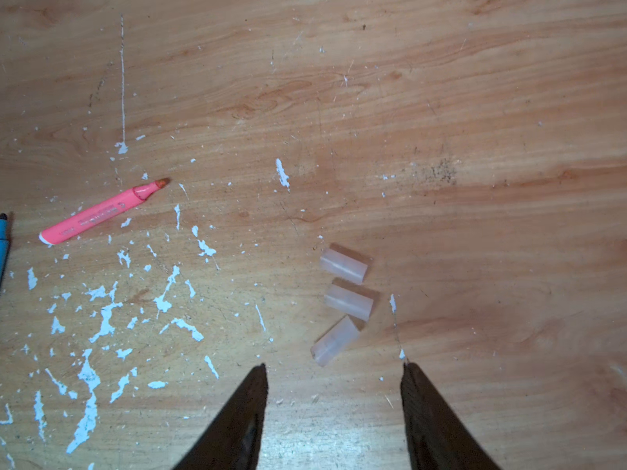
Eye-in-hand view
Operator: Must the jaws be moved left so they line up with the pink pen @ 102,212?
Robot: Yep.
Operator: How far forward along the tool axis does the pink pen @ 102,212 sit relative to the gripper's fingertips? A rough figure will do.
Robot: 16 centimeters.
